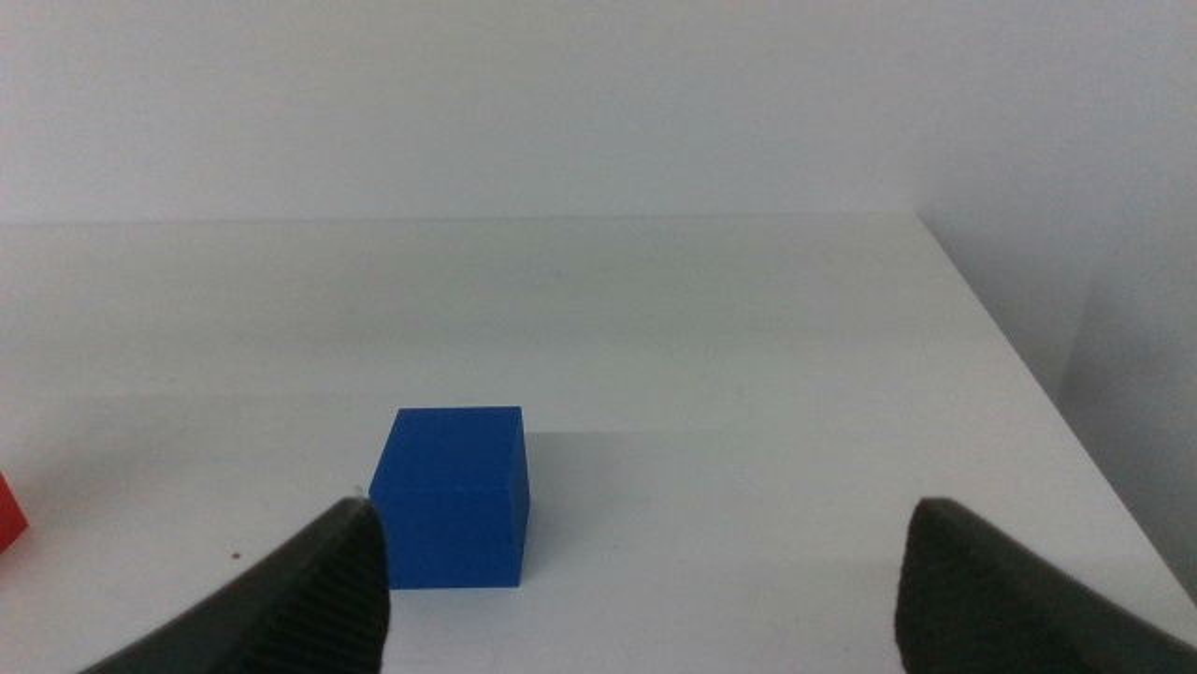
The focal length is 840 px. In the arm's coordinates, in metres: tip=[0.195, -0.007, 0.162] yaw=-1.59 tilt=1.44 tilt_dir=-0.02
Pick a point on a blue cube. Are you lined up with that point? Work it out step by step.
Blue cube: at (451, 476)
Spot straight below the gripper: below the picture
Gap right in the picture: about -0.060 m
Gap up in the picture: about 0.148 m
Picture right, in the arm's axes = (cos(yaw), sin(yaw)) = (cos(-1.59), sin(-1.59)) = (-0.019, -1.000)
Picture up, in the arm's axes = (-sin(yaw), cos(yaw)) = (1.000, -0.019)
Move = gap right * picture right + gap up * picture up = -0.060 * (-0.019, -1.000) + 0.148 * (1.000, -0.019) = (0.149, 0.057) m
New position = tip + move = (0.195, -0.007) + (0.149, 0.057) = (0.344, 0.050) m
Length of the move = sqrt(0.149^2 + 0.057^2) = 0.160 m
Lined up (within 0.02 m)? 0.160 >= 0.02, so no
